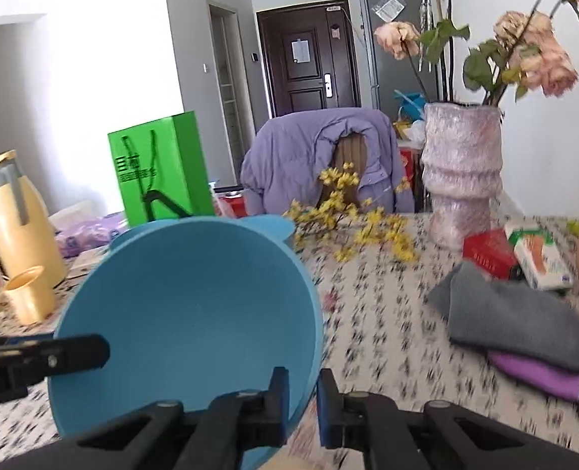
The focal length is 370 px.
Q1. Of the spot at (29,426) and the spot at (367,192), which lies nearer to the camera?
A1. the spot at (29,426)

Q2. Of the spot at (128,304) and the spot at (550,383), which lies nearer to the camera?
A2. the spot at (128,304)

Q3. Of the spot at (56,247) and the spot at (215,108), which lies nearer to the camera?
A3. the spot at (56,247)

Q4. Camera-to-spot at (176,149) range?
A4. 652 mm

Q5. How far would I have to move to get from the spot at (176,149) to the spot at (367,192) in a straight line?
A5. 709 mm

